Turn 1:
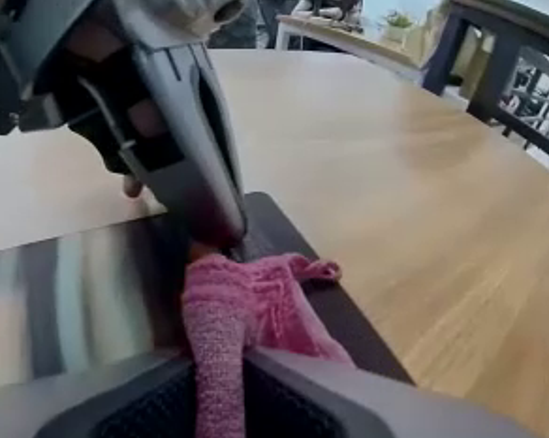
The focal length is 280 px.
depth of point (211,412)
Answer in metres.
Roughly 0.083m
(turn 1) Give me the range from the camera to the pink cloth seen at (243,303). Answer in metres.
Roughly 0.104m
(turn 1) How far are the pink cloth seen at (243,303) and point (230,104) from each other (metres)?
Roughly 0.269m
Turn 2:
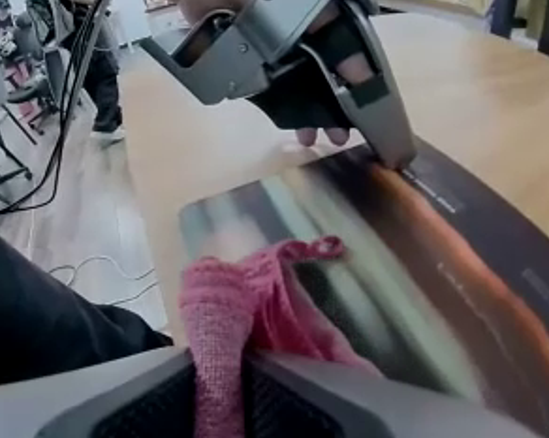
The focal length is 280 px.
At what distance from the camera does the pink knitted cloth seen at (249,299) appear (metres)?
Roughly 0.106m
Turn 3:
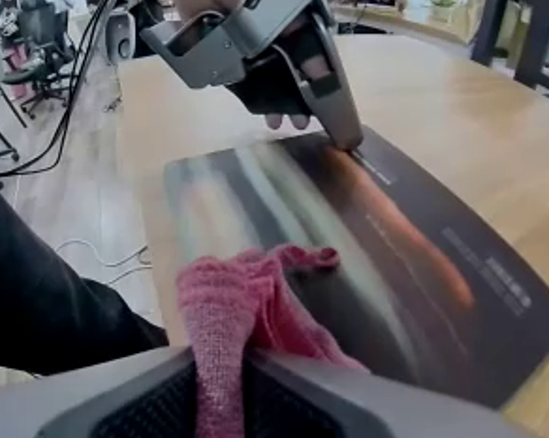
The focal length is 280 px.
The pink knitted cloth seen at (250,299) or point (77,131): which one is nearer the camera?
The pink knitted cloth seen at (250,299)
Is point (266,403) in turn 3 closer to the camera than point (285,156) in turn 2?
Yes
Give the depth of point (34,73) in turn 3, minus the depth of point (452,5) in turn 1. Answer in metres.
1.249m
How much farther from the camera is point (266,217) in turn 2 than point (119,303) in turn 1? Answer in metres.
0.054m
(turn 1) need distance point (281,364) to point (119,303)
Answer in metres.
Roughly 0.080m
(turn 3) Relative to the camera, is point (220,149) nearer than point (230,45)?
No
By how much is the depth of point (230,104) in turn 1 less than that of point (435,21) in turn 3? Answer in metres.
0.866m
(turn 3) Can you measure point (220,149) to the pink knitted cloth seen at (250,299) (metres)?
Roughly 0.160m
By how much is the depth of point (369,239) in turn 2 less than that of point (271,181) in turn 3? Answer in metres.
0.049m
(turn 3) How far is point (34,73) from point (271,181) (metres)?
Roughly 2.930m
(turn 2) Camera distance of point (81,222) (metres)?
Roughly 1.232m
